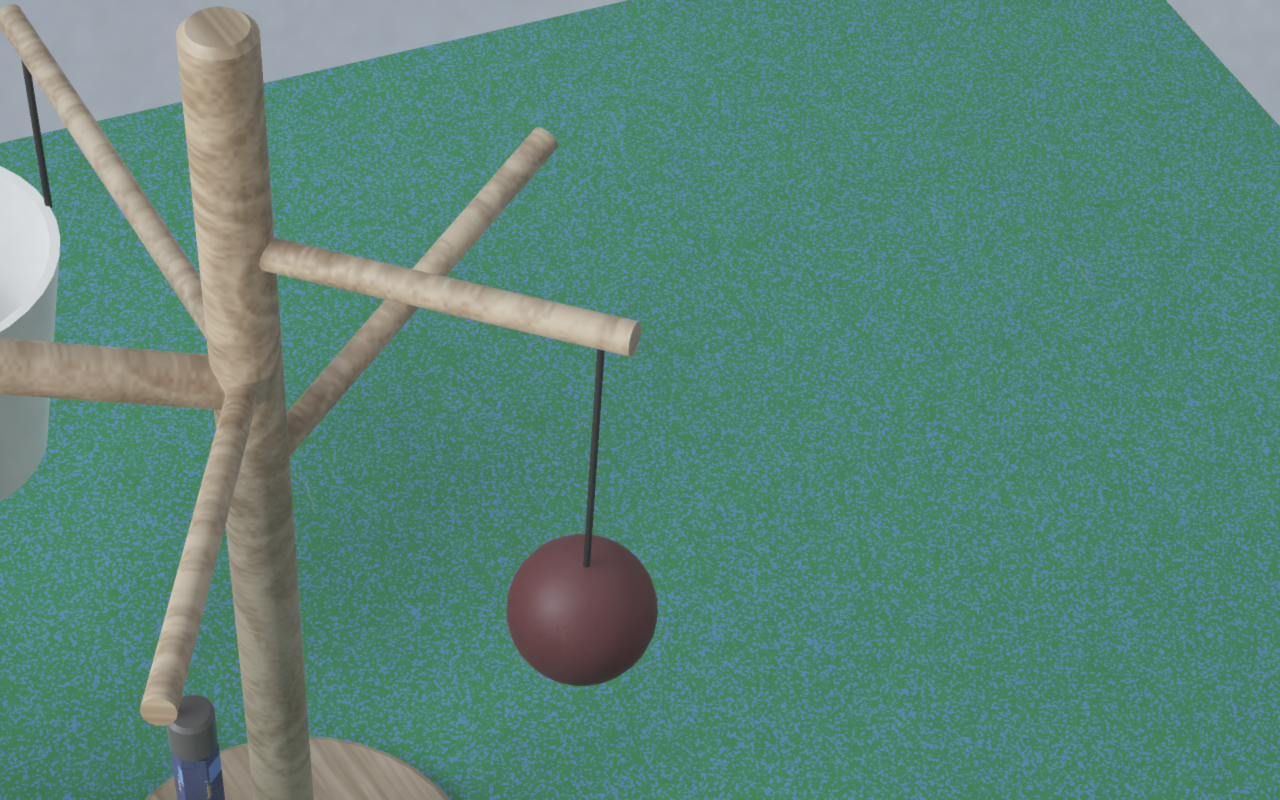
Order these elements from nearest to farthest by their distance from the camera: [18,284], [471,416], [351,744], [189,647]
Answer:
1. [189,647]
2. [18,284]
3. [351,744]
4. [471,416]

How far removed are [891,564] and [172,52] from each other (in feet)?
4.42

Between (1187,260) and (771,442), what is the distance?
0.22 m

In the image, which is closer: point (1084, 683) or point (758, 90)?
point (1084, 683)

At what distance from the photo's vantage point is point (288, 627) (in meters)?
0.69

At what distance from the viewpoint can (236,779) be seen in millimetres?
834

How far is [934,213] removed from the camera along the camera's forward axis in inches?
42.08

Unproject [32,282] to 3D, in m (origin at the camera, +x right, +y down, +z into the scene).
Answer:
(-0.185, -0.036, 0.747)

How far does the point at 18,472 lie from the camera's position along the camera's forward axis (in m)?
0.75

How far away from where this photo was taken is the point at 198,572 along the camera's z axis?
1.822 feet

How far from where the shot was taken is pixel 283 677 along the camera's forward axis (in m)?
0.70

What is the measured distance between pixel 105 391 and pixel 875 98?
583mm

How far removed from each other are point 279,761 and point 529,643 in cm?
13.7

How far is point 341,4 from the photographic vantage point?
7.174 ft

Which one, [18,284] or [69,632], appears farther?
[69,632]

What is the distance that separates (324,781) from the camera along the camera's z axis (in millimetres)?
835

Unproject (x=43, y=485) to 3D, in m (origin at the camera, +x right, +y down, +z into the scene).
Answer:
(-0.227, 0.033, 0.935)
